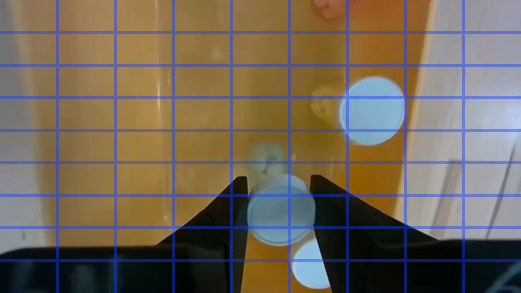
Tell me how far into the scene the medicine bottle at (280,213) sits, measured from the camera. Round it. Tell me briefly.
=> About 10 cm.
